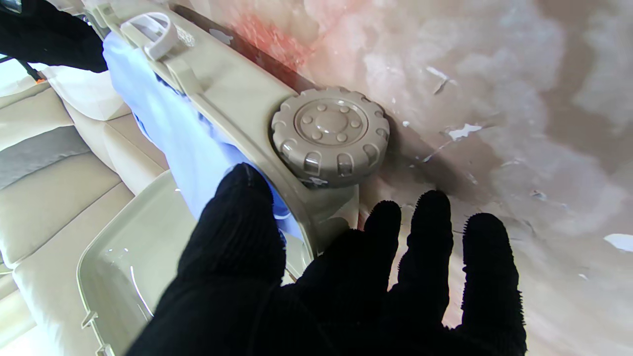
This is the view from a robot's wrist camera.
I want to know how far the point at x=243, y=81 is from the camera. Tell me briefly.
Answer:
About 12.8 centimetres.
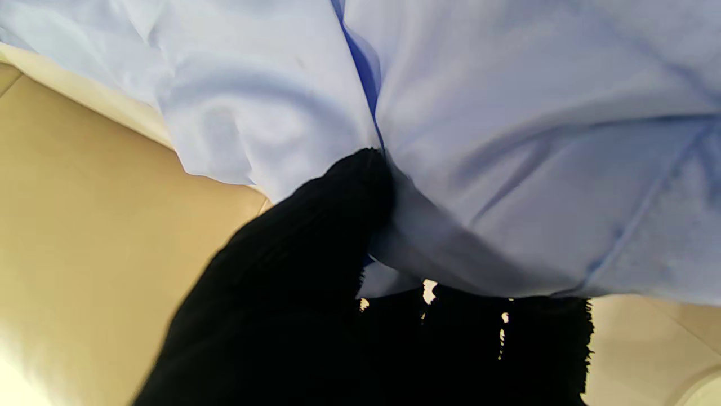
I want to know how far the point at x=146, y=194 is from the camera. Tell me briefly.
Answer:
About 29.5 centimetres.
